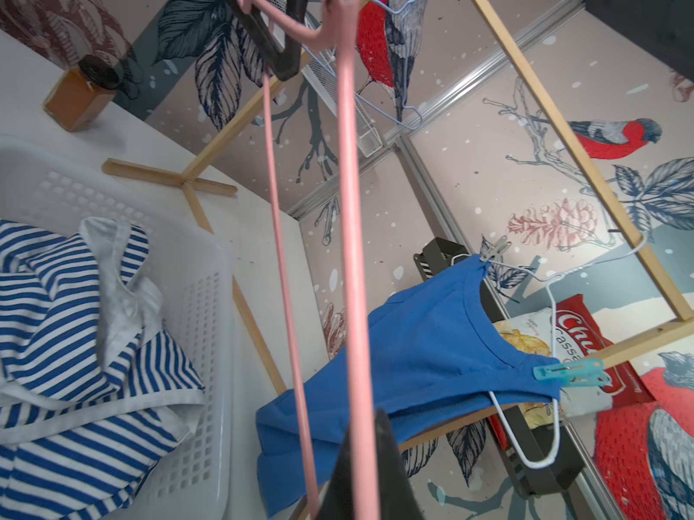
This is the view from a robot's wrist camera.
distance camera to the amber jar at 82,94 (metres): 0.417
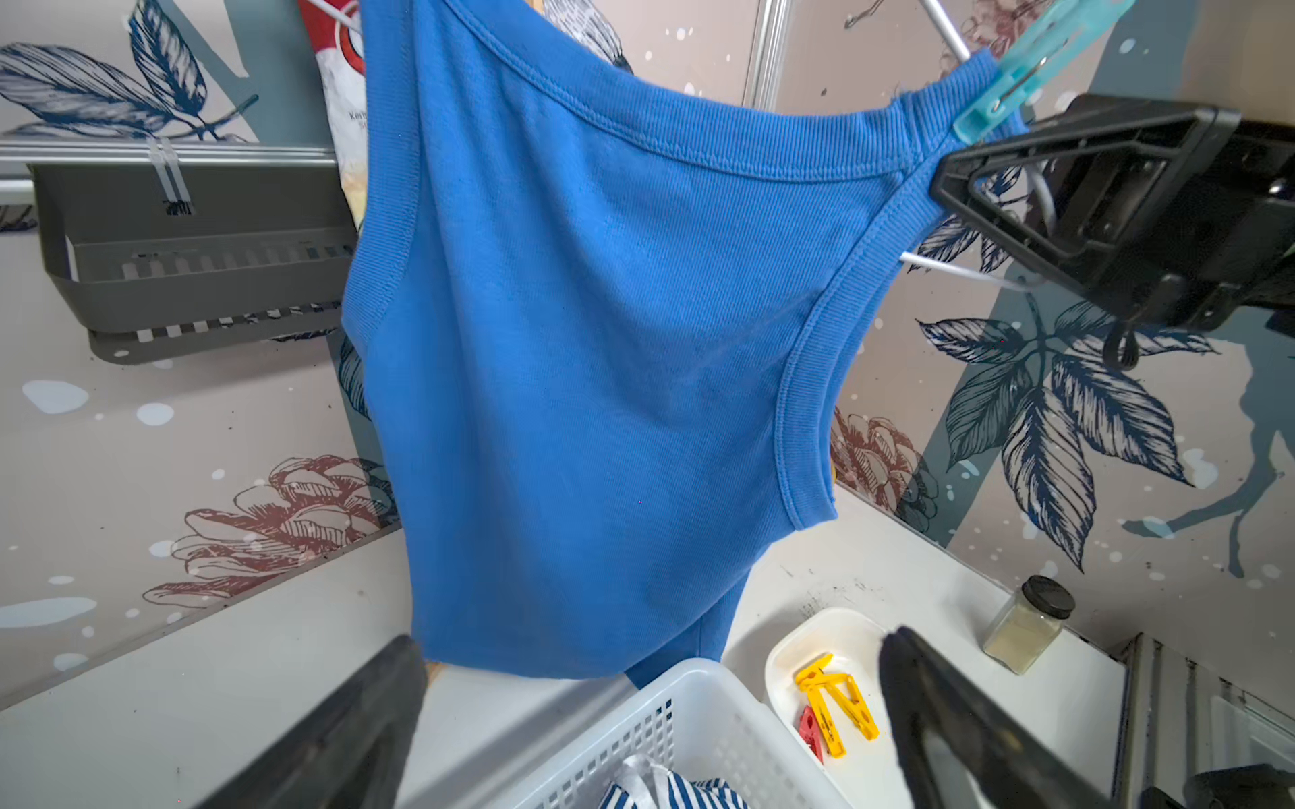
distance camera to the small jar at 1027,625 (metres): 0.496
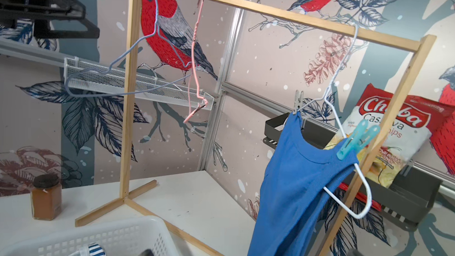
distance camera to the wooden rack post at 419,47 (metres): 0.295
